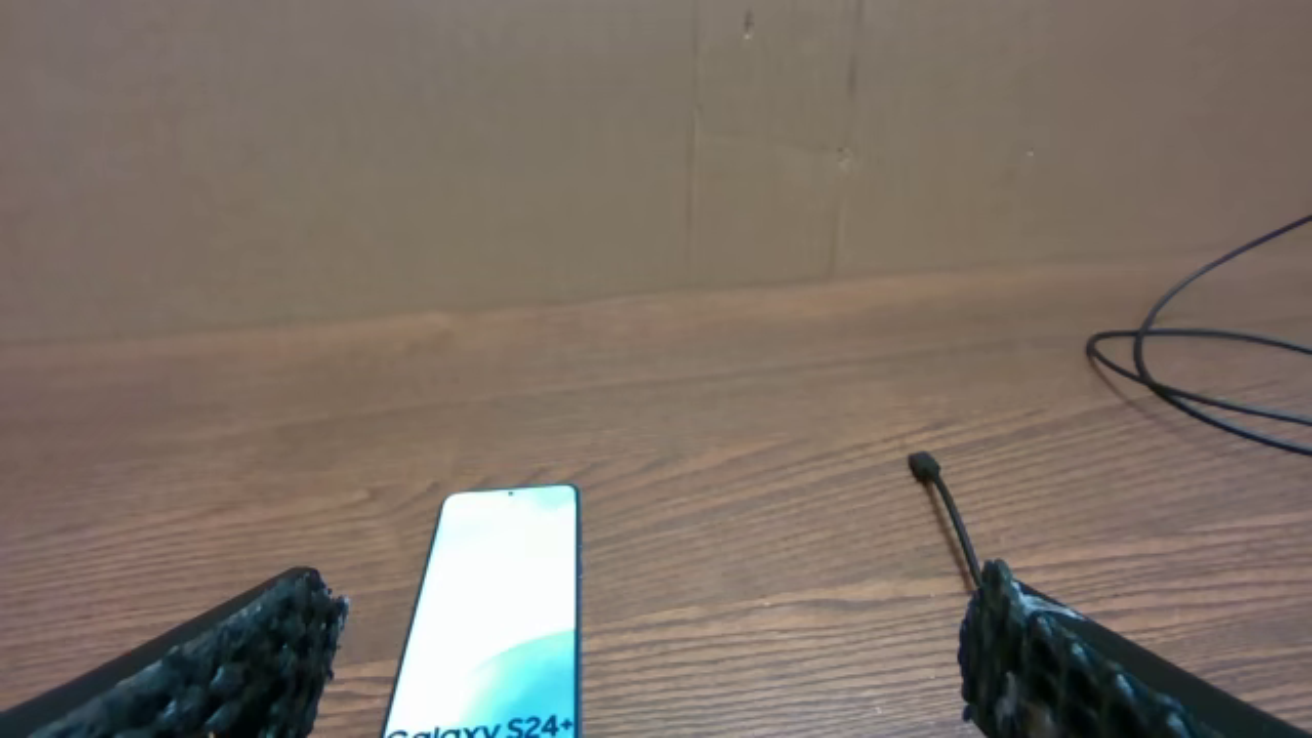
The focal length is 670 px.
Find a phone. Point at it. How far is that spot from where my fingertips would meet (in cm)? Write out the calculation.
Where the fingertips would meet: at (651, 606), depth ≈ 9.5 cm
Phone: at (488, 659), depth ≈ 27.7 cm
Forward = object depth - fingertip depth = 27.7 - 9.5 = 18.2 cm
Right of the fingertips ≈ -7.0 cm
Down from the fingertips ≈ 8.7 cm
Distance = sqrt(forward^2 + right^2 + down^2) = sqrt(18.2^2 + (-7.0)^2 + 8.7^2) = 21.4 cm
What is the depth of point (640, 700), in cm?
27.0
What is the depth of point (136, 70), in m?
0.486
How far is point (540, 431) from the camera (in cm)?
43.9
